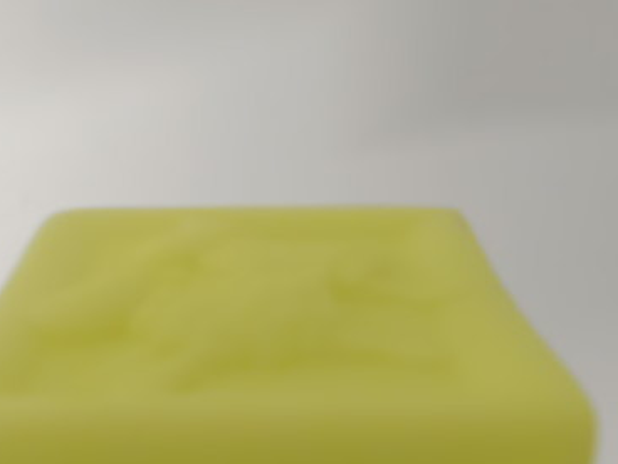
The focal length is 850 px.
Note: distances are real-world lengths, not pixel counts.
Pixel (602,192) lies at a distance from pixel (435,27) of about 5.9 cm.
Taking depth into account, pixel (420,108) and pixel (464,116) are 1.1 cm apart.
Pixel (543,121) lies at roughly 20.9 cm from the camera.
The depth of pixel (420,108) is 20.6 cm.
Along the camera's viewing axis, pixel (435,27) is 20.0 cm out.
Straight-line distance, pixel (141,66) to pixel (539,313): 11.9 cm.
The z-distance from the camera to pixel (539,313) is 22.5 cm.
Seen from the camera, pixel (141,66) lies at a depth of 19.8 cm.
